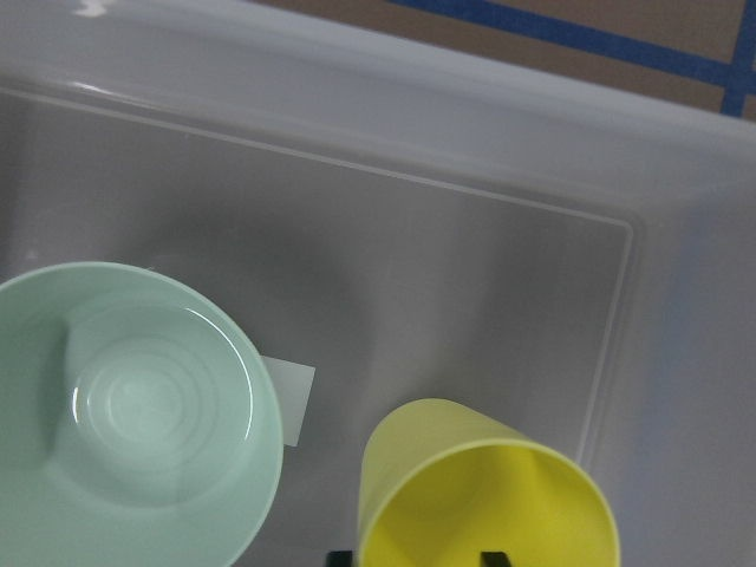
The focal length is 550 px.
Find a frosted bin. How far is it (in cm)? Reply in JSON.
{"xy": [473, 106], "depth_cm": 15.5}
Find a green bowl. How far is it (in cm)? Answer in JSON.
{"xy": [130, 414], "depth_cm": 22.6}
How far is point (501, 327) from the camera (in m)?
0.237
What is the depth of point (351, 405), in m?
0.235
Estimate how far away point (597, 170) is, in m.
0.210
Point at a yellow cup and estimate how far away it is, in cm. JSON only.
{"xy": [489, 496], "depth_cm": 21.8}
